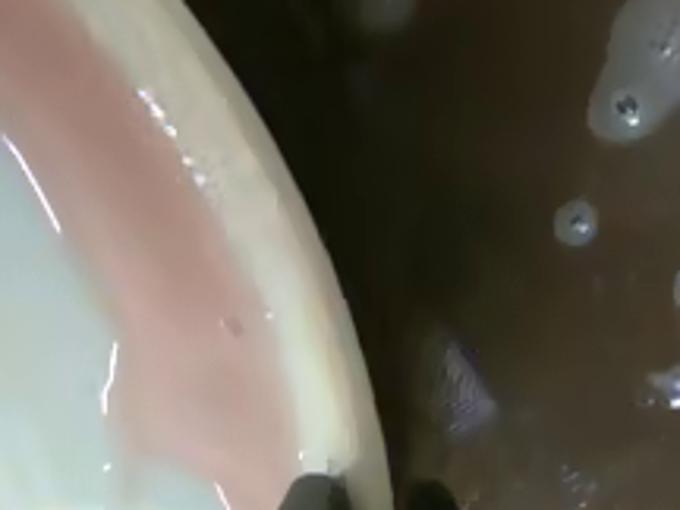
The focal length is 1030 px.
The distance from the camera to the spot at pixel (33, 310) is 10.7 cm.
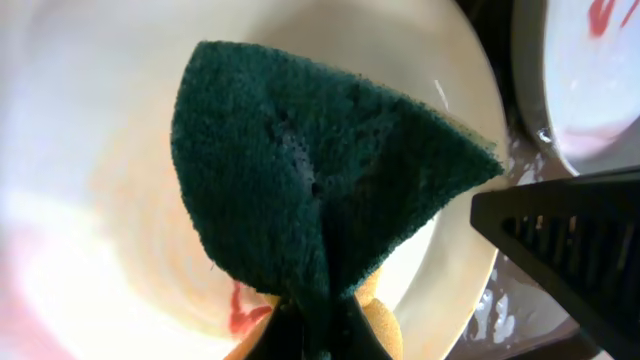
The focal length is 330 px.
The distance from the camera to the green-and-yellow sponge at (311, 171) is 8.3 cm.
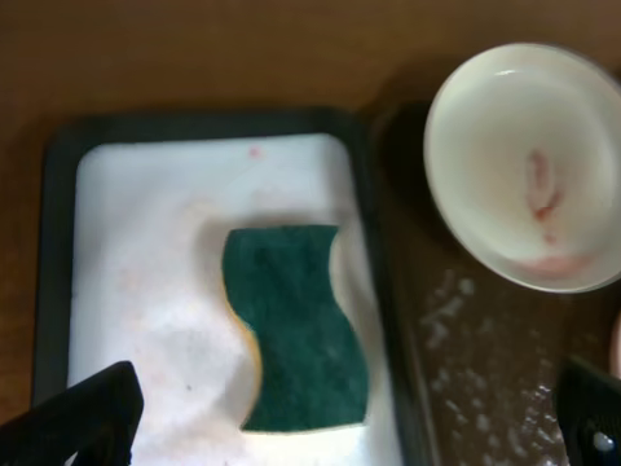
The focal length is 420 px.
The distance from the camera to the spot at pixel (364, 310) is 26.2 cm.
